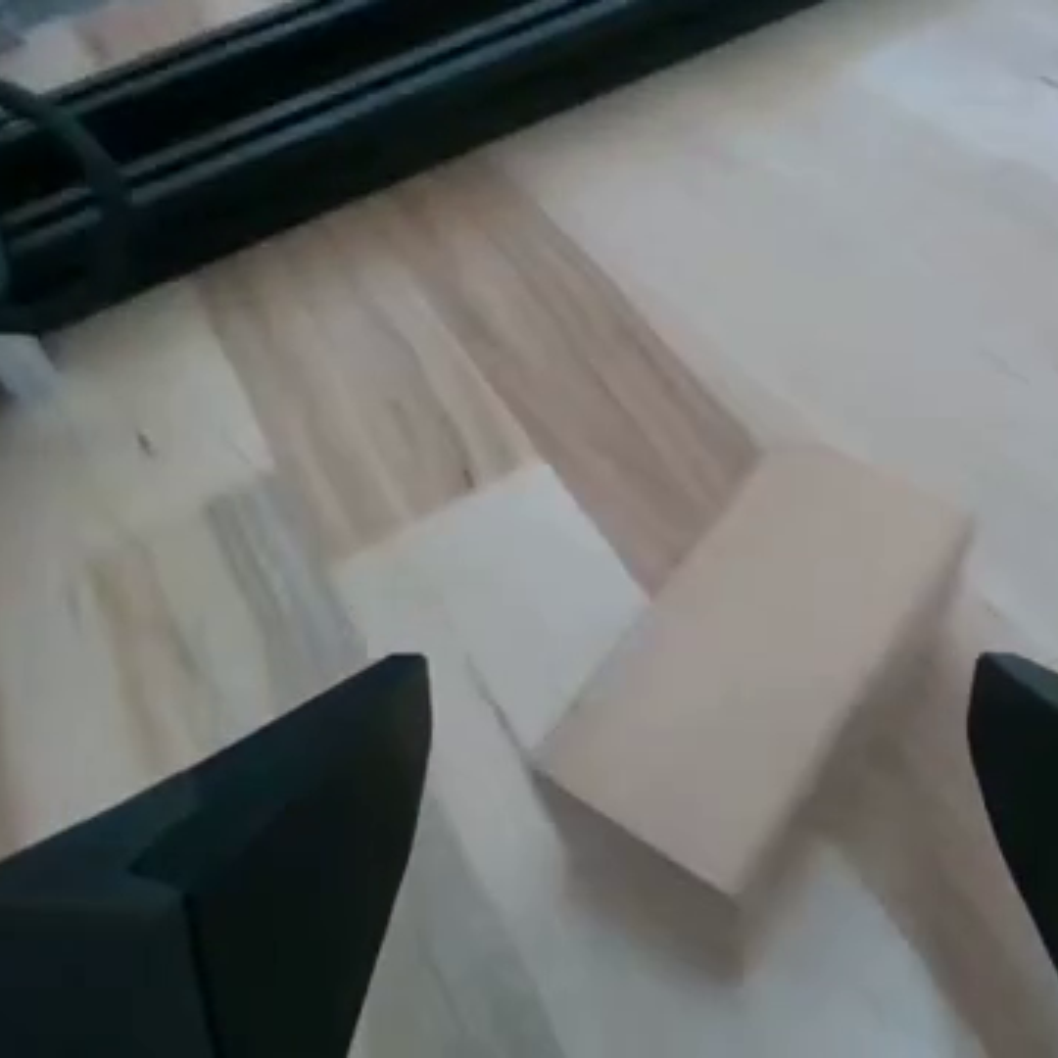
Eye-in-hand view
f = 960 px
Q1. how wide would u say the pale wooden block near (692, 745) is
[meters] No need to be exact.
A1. 0.03 m

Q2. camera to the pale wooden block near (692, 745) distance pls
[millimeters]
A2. 109 mm

